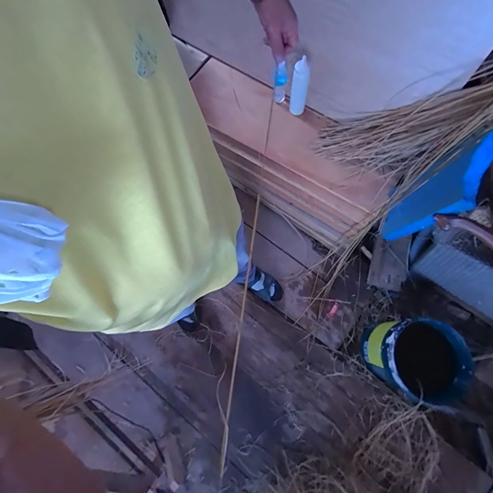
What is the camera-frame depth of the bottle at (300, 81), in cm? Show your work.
Edges: (303, 54), (296, 116)
Actual size parallel to the image plane ≈ 26.4 cm
Apparent size = √((303 − 296)² + (116 − 54)²) = 62 px
Focal length ≈ 270 px
Depth = focal length × actual size / apparent size = 270 × 26.4 / 62 = 115.0 cm
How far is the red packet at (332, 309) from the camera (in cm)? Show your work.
Edges: (338, 302), (329, 317)
Actual size parallel to the image plane ≈ 8.0 cm
Apparent size = √((338 − 329)² + (317 − 302)²) = 17 px
Depth = focal length × actual size / apparent size = 270 × 8.0 / 17 = 127.1 cm
